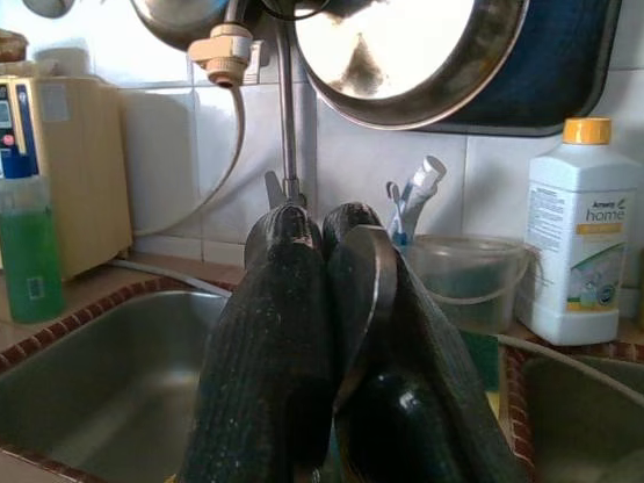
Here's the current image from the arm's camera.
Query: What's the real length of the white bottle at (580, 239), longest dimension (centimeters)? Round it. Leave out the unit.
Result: 22
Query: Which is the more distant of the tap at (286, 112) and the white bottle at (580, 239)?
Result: tap
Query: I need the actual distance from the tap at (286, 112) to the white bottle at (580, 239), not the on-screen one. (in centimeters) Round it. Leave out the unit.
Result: 35
